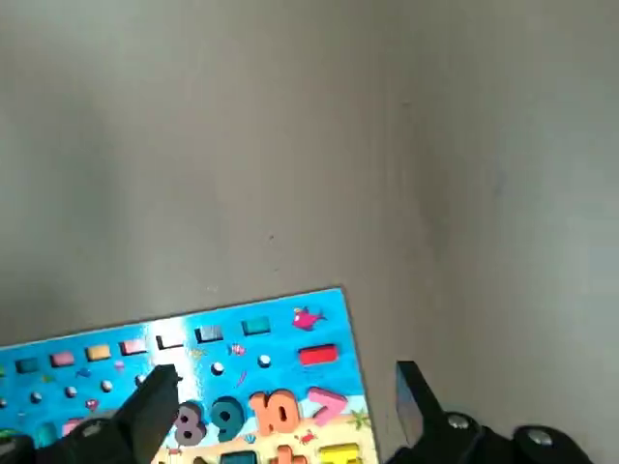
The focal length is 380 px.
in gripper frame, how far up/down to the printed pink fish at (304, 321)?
41 mm down.
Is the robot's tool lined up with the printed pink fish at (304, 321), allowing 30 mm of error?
No.
